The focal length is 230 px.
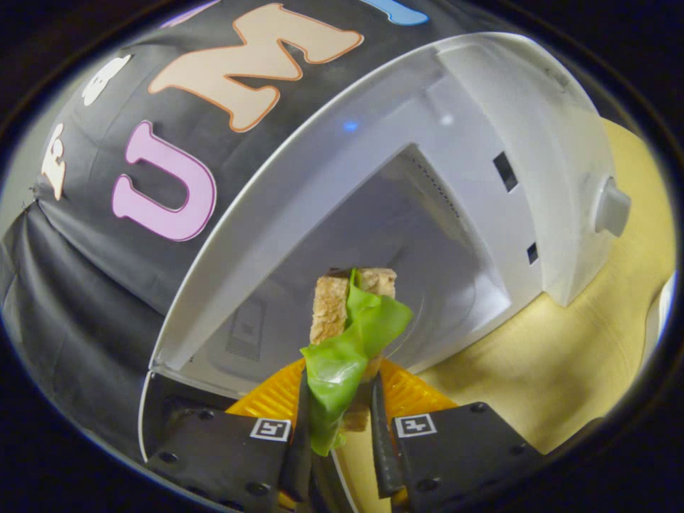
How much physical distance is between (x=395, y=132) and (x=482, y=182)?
4.9cm

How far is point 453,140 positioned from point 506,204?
0.162 feet

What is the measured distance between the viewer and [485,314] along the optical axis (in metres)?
0.173

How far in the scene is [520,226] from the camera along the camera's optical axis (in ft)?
0.333

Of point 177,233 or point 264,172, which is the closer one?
point 264,172

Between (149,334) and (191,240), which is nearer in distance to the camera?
(191,240)

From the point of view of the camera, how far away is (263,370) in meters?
0.238

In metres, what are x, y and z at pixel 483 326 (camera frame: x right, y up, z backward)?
(0.131, -0.072, -0.172)

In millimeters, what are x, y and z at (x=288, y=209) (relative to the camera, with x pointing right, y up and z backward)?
(-20, 21, -85)

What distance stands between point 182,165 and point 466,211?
1.583 feet

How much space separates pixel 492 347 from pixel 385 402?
0.555 ft

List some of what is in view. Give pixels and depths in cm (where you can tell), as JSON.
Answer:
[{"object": "sandwich", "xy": [329, 309], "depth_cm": 11.6}, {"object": "control knob", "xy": [613, 206]}, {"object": "green lettuce leaf", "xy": [345, 353], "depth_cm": 9.5}]

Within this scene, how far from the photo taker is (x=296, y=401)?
0.081 metres

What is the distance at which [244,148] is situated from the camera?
35.3 cm

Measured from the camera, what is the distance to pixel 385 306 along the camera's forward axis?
0.110m

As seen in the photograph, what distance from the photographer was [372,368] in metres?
0.107

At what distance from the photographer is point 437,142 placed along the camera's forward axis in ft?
0.242

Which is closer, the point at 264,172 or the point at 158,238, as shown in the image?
the point at 264,172
